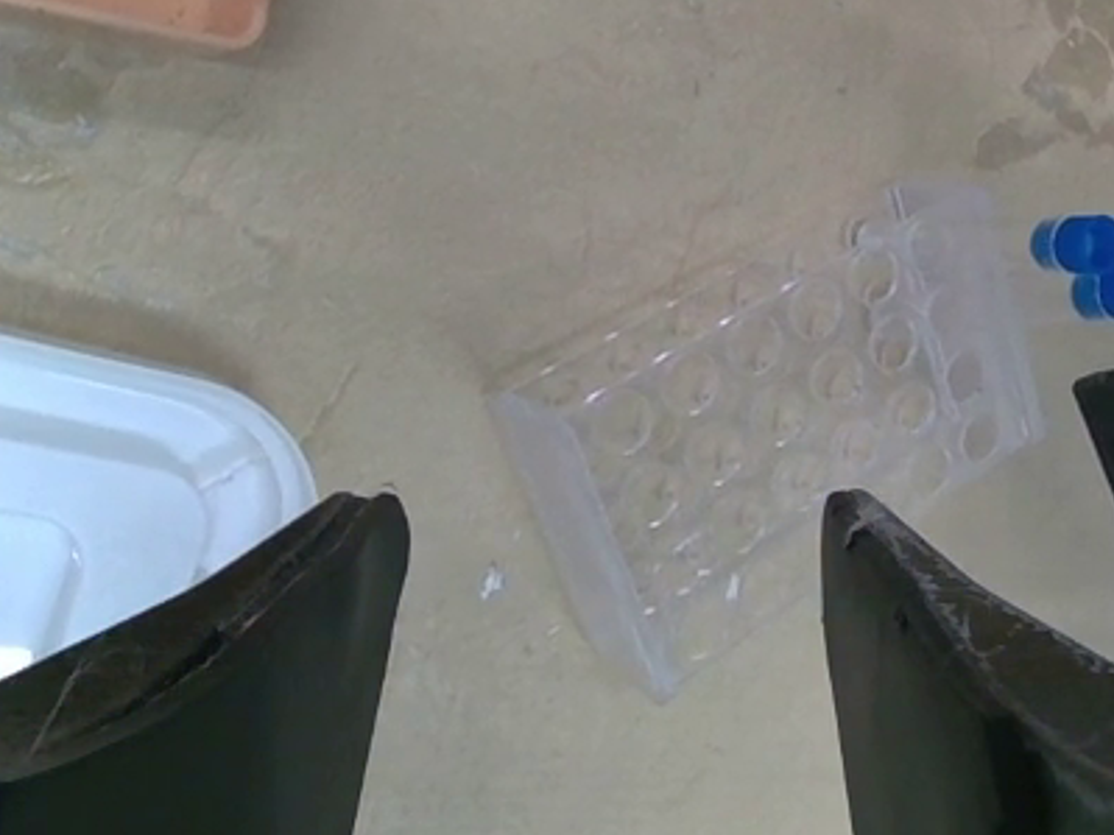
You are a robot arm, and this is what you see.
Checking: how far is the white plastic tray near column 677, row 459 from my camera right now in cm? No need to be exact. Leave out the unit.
31
